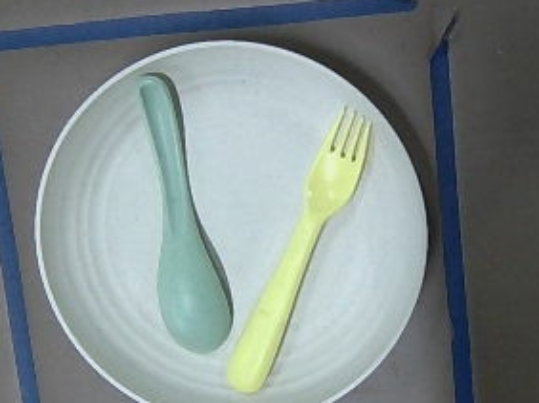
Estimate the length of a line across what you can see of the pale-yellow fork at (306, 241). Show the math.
Real size ~ 16.3 cm
Endpoints: (243, 392), (361, 114)
Apparent size = sqrt((361 - 243)**2 + (392 - 114)**2) = 302 px
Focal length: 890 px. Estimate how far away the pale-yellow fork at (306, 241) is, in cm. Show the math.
Depth = focal length * real size / apparent size = 890 * 16.3 / 302 = 48.0 cm
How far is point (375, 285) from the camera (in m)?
0.485
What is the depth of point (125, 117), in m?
0.463
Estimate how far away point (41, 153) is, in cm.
48.1
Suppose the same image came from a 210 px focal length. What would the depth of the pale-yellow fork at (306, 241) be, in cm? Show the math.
Depth = focal length * real size / apparent size = 210 * 16.3 / 302 = 11.3 cm
